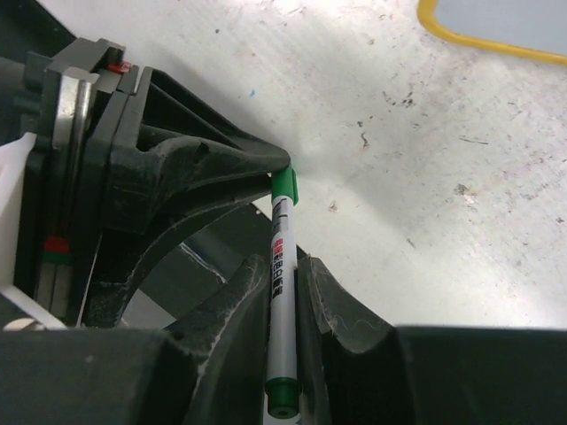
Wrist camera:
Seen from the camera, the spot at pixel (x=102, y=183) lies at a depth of 95 mm.
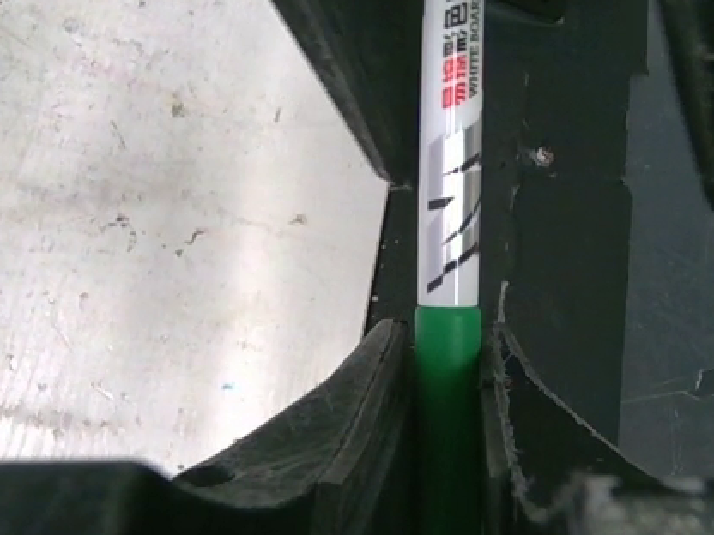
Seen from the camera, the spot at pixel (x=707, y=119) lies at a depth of 86 mm.
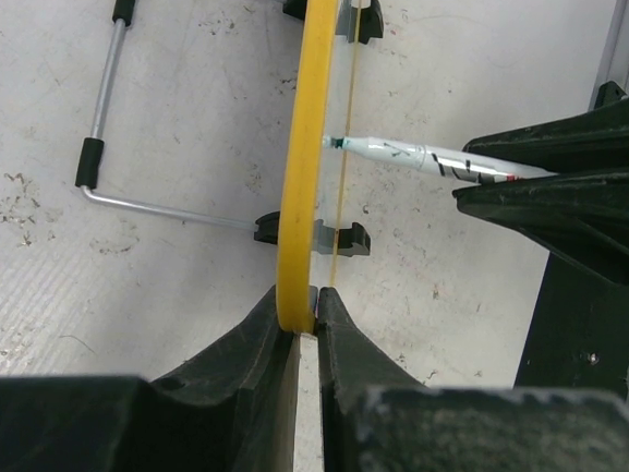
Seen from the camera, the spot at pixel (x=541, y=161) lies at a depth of 171 mm.
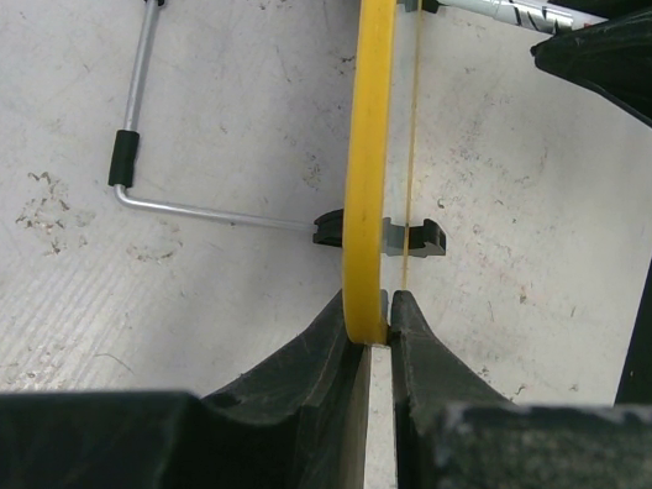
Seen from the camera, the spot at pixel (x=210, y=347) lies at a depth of 268 mm.
